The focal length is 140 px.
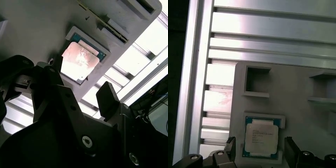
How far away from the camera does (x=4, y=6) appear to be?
0.148 metres

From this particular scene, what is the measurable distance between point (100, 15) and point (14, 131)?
26.1cm

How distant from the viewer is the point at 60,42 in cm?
17.4

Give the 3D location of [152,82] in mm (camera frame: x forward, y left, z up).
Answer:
(221, -106, 2)

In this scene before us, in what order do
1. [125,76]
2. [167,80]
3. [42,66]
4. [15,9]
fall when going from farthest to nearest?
1. [167,80]
2. [125,76]
3. [15,9]
4. [42,66]

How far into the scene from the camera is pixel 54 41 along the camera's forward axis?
0.568 feet

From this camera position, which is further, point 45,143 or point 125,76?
point 125,76

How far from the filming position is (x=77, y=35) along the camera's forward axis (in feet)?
0.522

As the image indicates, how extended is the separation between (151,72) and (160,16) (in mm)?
76

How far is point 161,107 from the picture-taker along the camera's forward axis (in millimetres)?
1189

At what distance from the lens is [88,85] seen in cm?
21.0

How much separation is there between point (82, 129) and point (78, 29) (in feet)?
0.394

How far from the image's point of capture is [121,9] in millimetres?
158

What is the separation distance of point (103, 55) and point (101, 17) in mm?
44

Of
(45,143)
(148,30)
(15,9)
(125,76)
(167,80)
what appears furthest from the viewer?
(167,80)

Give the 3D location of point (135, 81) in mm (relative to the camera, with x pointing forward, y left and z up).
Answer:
(219, -78, 4)

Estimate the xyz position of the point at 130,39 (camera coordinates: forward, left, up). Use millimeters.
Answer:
(176, -58, 55)

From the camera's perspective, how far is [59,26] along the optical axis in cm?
16.4

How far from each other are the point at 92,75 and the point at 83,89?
1.07 inches

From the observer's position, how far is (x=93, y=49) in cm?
16.8

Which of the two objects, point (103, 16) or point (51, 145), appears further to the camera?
point (103, 16)

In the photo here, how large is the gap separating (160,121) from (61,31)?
1.377 meters

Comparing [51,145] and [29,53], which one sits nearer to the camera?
[51,145]
